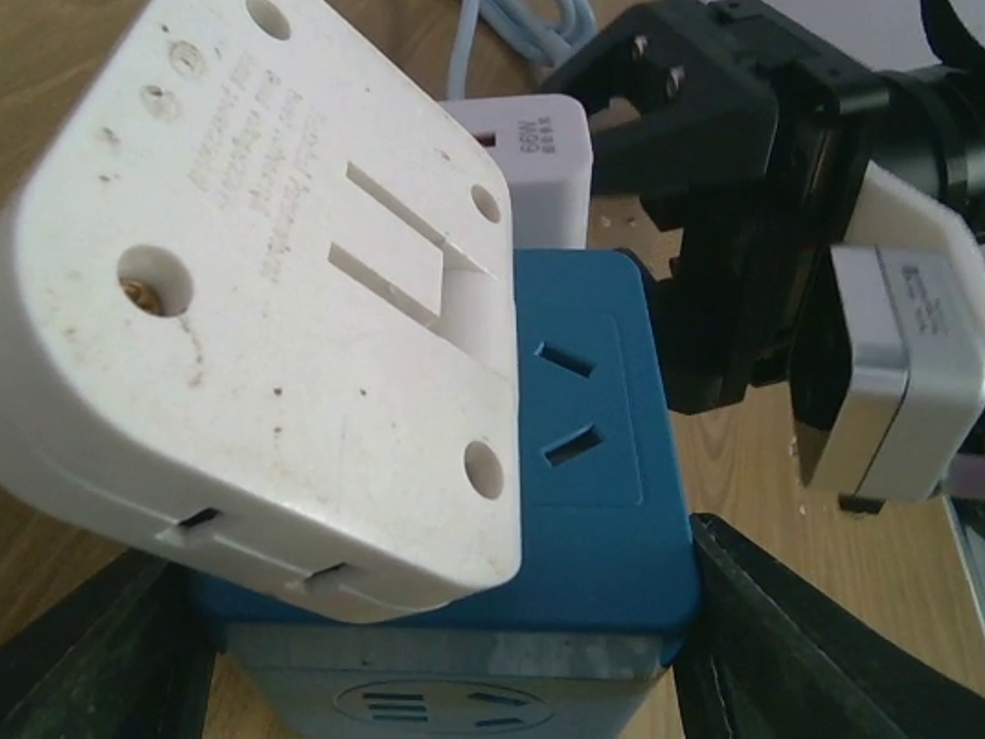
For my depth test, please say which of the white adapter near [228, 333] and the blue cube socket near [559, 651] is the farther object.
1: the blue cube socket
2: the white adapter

1: the blue cube socket

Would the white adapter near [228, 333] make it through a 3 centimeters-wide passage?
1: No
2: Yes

1: No

